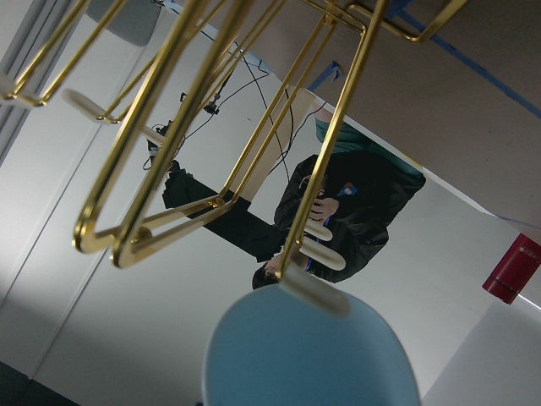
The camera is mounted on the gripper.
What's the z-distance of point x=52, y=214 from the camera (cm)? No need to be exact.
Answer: 255
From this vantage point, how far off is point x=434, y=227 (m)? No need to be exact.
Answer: 2.61
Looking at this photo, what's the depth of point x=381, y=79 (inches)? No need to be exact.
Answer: 16
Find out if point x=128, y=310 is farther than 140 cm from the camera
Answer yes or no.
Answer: yes
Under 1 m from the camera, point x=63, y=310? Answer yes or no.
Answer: no
